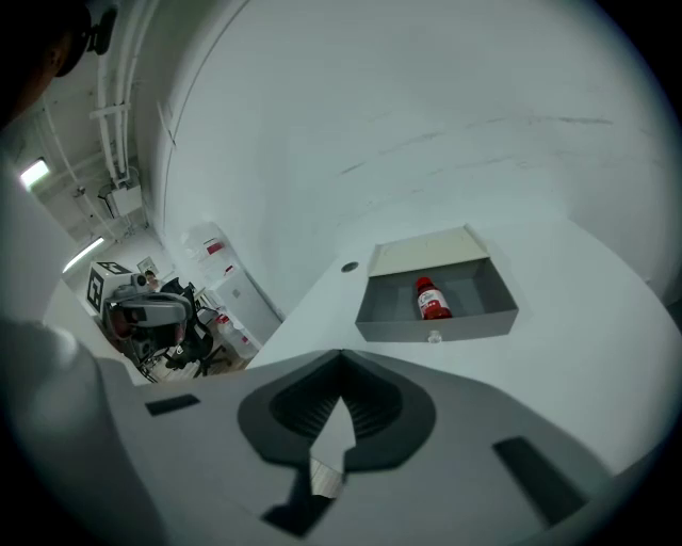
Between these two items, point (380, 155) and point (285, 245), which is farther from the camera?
point (285, 245)

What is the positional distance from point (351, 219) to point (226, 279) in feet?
3.338

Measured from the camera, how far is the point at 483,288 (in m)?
0.243

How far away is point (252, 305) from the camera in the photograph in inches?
46.51

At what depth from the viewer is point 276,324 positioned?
1.358 meters

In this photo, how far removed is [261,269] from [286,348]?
2.788ft

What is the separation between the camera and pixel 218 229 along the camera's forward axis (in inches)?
40.24

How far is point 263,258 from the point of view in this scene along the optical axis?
0.963 meters

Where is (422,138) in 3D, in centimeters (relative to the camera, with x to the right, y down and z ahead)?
(21.9, -36.6, 33.5)

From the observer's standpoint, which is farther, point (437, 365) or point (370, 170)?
point (370, 170)

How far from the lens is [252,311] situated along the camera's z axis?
3.861ft

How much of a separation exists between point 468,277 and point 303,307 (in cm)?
42.8

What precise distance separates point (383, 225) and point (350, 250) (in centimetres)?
17.8

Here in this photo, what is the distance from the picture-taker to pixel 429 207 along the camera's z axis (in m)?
0.437

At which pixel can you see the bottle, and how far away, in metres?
[429, 300], 0.237 metres

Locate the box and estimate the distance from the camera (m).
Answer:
(438, 323), 0.192 m

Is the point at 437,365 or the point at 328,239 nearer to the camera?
the point at 437,365

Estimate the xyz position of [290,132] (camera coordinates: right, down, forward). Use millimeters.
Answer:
(-187, -511, 464)

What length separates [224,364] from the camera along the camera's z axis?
1470mm
